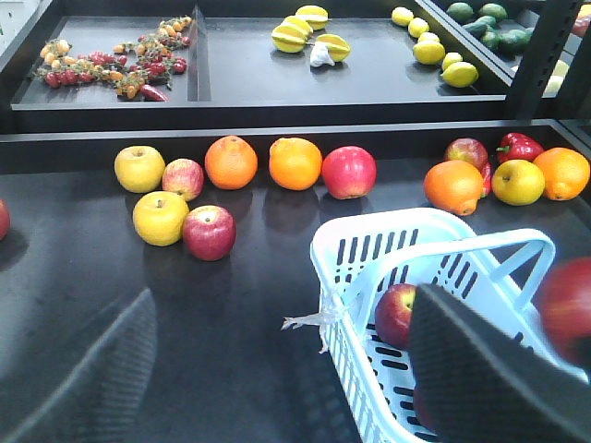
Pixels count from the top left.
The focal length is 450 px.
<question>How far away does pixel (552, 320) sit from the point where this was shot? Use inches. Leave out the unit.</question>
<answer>13.0</answer>
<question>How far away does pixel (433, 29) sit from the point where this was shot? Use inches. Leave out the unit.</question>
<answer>53.7</answer>
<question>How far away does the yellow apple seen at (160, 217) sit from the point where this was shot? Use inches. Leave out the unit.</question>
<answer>25.9</answer>
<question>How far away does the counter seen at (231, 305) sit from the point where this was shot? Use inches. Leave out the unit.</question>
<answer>24.3</answer>
